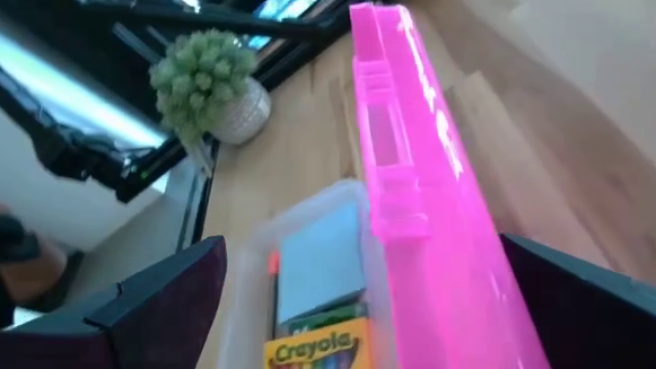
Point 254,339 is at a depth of 30 centimetres.
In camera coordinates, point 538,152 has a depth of 23 centimetres.
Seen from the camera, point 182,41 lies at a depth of 46 centimetres.
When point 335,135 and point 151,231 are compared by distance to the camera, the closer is point 335,135.
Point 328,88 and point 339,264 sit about 27 centimetres from each other.
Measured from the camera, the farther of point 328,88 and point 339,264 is point 328,88.
